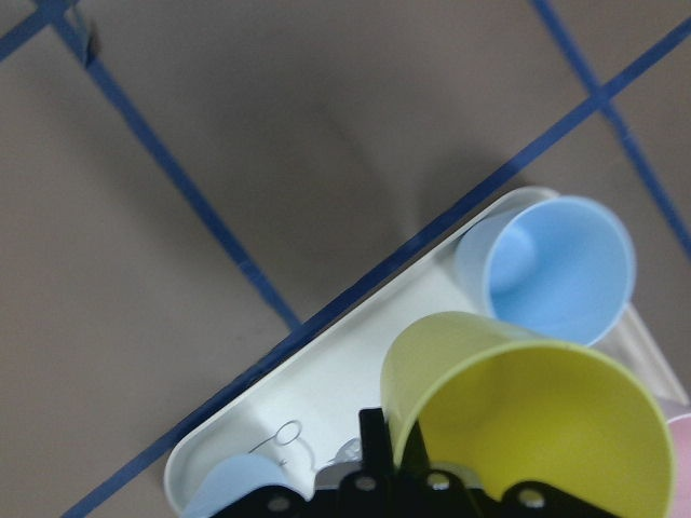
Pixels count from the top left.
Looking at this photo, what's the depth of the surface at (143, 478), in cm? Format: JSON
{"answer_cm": 33.3}
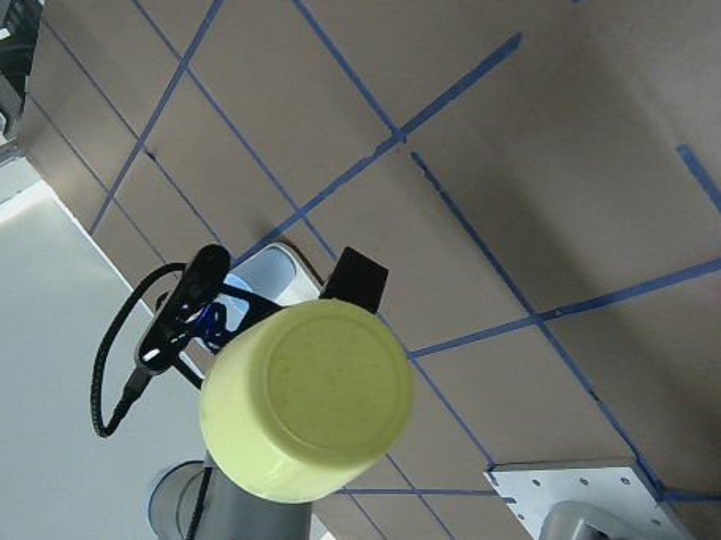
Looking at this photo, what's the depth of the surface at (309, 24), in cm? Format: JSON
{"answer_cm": 74.3}
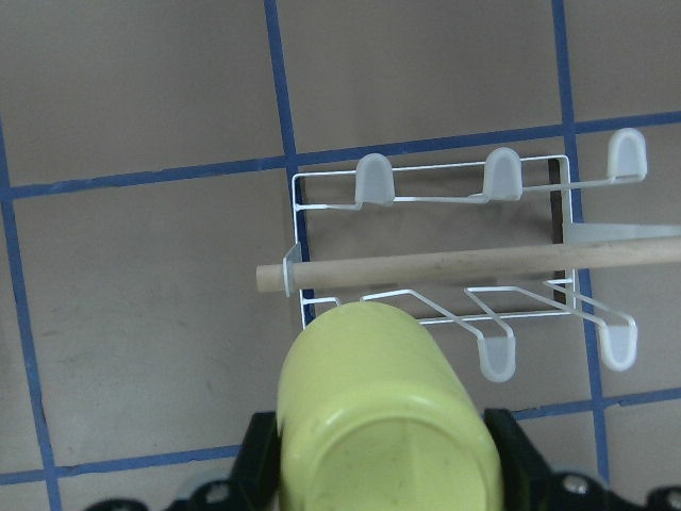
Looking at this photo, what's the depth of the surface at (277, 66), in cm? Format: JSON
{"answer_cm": 40.4}
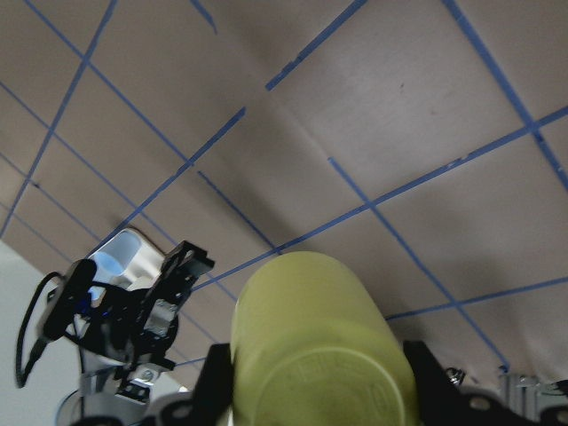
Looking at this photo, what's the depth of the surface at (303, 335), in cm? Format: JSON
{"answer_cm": 12.6}
